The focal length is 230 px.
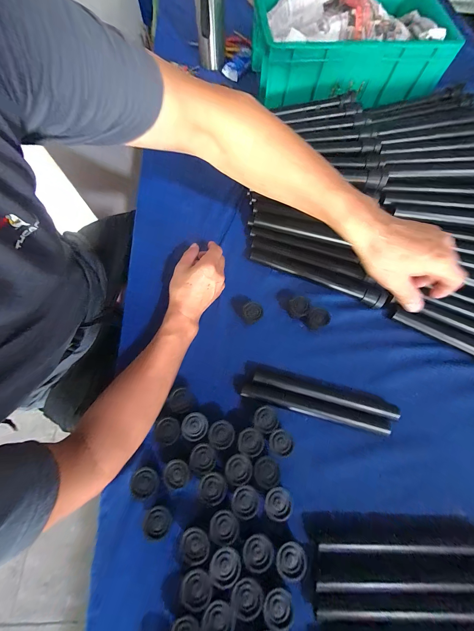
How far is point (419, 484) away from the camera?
33.1 cm

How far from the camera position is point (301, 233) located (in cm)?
43.0

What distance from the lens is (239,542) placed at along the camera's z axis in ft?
0.939

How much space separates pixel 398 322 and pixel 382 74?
1.754 feet

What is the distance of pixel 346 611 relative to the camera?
0.899 ft

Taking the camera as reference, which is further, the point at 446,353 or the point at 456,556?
the point at 446,353

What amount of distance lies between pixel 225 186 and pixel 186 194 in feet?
0.283

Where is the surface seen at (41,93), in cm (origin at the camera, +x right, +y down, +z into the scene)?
(-15.4, -17.5, 18.4)

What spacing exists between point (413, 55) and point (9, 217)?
0.757 m

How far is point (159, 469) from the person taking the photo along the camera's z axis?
308 millimetres

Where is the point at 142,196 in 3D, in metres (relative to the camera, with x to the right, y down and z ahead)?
(-0.201, -0.254, 0.495)

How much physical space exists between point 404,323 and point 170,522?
18.18 inches

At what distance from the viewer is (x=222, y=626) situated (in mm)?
256

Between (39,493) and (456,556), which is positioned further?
(456,556)

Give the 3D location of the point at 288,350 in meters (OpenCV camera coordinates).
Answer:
(0.087, 0.060, 0.397)

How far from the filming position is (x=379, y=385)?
0.381m

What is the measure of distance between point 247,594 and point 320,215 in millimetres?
456

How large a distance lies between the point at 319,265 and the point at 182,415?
0.343 metres

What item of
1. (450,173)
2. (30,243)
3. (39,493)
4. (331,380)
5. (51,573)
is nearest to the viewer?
(39,493)

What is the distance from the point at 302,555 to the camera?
11.11 inches

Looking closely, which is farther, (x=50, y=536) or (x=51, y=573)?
(x=50, y=536)

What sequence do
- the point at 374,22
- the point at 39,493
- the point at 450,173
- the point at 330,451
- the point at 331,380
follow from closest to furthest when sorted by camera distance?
the point at 39,493 → the point at 330,451 → the point at 331,380 → the point at 450,173 → the point at 374,22

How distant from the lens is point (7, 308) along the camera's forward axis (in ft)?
0.707
